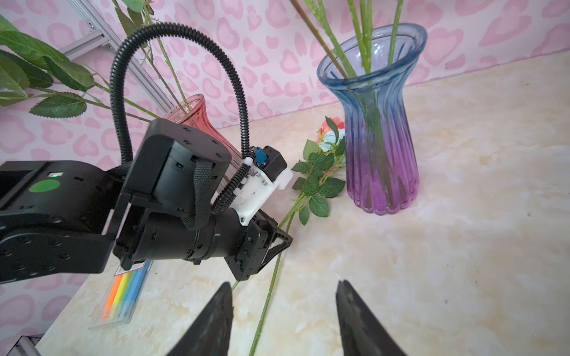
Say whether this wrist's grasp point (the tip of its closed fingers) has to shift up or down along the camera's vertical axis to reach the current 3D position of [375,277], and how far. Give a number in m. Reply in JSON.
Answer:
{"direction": "down", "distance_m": 0.075}

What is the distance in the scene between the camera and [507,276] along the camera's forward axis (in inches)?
8.68

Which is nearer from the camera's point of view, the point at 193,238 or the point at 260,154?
the point at 193,238

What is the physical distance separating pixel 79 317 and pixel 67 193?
0.525 metres

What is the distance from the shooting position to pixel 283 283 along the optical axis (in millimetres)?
317

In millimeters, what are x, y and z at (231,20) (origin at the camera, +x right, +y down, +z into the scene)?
(-138, -395, 531)

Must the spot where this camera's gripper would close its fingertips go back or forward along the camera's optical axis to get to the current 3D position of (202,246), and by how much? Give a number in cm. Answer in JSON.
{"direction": "forward", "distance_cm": 11.3}

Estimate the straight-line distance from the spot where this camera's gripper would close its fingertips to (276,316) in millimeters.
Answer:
240

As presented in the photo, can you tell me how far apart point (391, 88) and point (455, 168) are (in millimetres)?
225

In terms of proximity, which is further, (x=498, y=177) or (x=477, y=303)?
(x=498, y=177)

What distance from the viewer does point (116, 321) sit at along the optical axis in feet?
1.279

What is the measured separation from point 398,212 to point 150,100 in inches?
35.66

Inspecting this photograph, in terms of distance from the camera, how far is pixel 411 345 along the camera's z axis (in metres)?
0.218

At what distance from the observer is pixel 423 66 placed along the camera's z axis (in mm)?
478

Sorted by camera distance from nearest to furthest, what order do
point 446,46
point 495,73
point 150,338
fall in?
1. point 150,338
2. point 495,73
3. point 446,46

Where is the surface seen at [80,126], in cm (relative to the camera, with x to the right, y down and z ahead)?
(-61.6, -14.9, 60.6)

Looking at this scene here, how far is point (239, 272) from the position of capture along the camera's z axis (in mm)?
236

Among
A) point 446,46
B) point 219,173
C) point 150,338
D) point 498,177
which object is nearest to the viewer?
point 219,173

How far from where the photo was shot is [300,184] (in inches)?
16.63

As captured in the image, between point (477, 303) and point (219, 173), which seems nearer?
point (219, 173)

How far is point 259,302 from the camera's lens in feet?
1.027

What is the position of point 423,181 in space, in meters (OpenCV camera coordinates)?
(0.228, 0.004, 0.324)

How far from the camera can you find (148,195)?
0.160 metres

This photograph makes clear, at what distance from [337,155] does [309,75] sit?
30.1cm

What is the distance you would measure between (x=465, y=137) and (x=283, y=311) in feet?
1.322

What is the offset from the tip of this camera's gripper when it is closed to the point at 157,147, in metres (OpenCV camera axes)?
(-0.091, -0.072, 0.051)

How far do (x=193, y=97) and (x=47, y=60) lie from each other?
184mm
